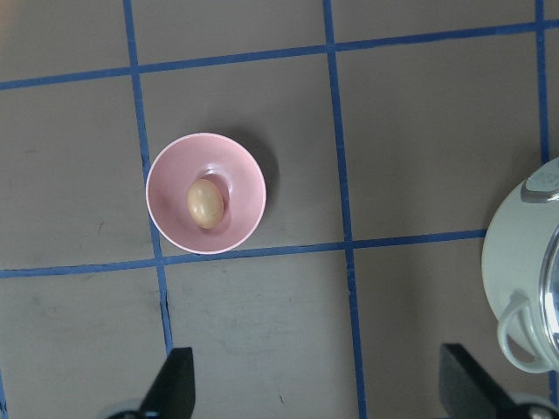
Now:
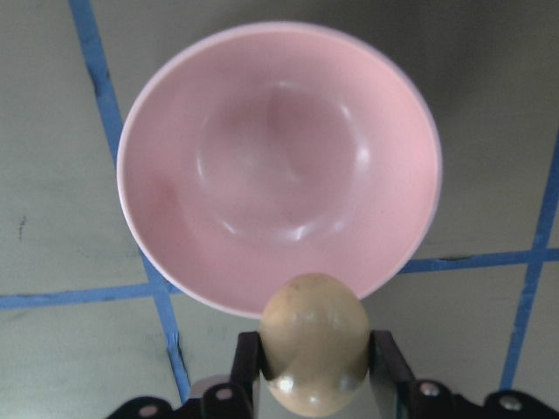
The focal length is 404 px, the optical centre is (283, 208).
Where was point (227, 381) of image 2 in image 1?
on the gripper
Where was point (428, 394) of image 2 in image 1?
on the gripper
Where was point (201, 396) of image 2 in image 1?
on the gripper
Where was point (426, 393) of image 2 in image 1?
on the gripper
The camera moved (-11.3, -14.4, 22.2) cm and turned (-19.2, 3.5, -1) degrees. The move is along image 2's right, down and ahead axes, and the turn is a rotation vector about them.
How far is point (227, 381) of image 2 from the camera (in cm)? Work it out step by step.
Match in image 1: it moves with the camera, so can't triangulate
Depth by eye ≈ 12.2 cm
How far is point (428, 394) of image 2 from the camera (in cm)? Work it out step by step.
Match in image 1: it moves with the camera, so can't triangulate
Depth by eye ≈ 10.9 cm
